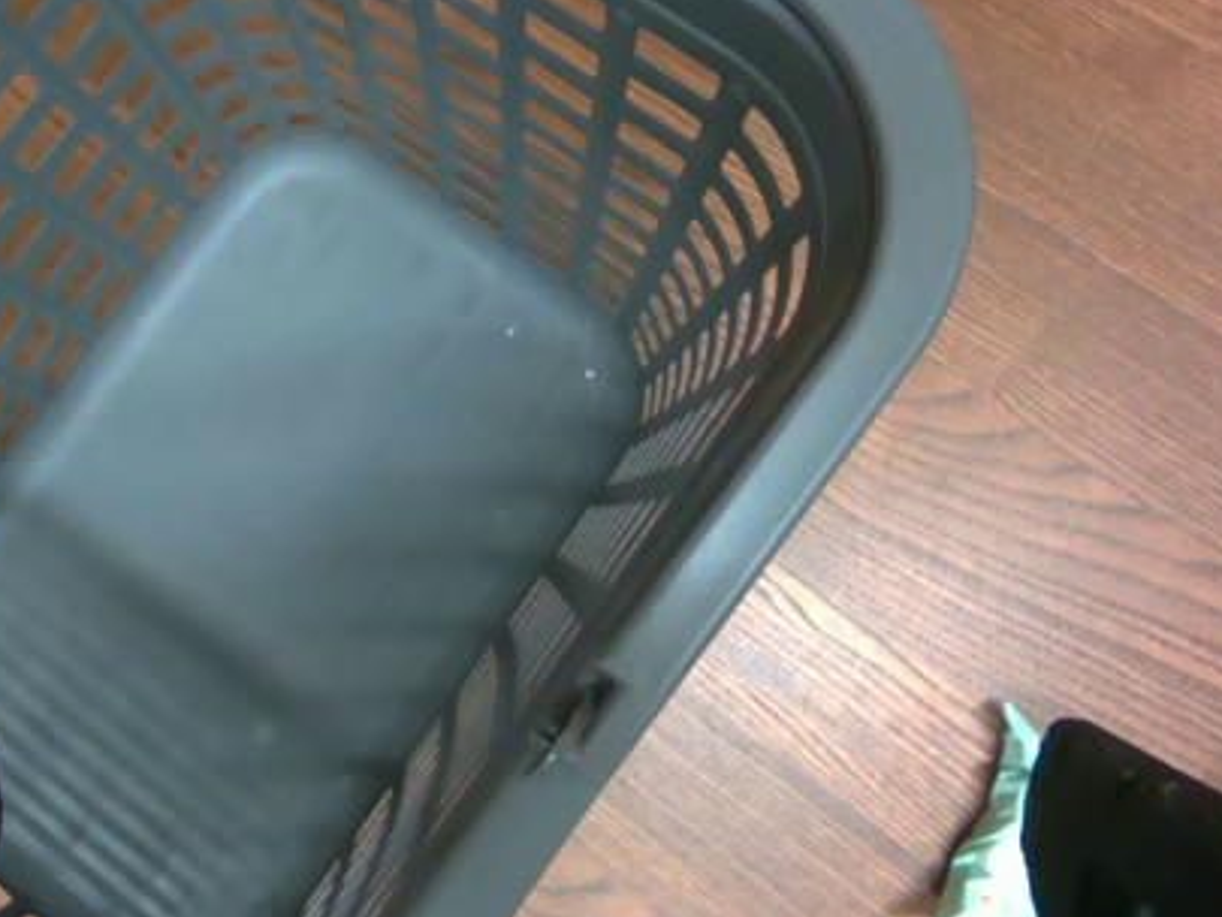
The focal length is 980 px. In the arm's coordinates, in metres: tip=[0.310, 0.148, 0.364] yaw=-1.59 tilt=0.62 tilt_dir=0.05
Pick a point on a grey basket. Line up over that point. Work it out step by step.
Grey basket: pixel (520, 134)
Spot straight below the gripper: (525, 627)
Error right in the image: about -0.001 m
Error up in the image: about 0.177 m
Image right, in the arm's axes = (cos(yaw), sin(yaw)) = (cos(-1.59), sin(-1.59)) = (-0.019, -1.000)
Image up, in the arm's axes = (-sin(yaw), cos(yaw)) = (1.000, -0.019)
Move = error right * image right + error up * image up = -0.001 * (-0.019, -1.000) + 0.177 * (1.000, -0.019) = (0.177, -0.002) m
New position = tip + move = (0.310, 0.148) + (0.177, -0.002) = (0.487, 0.146) m
Length of the move = sqrt(0.177^2 + (-0.002)^2) = 0.177 m
Lined up before the move (within 0.02 m)? 0.177 >= 0.02, so no
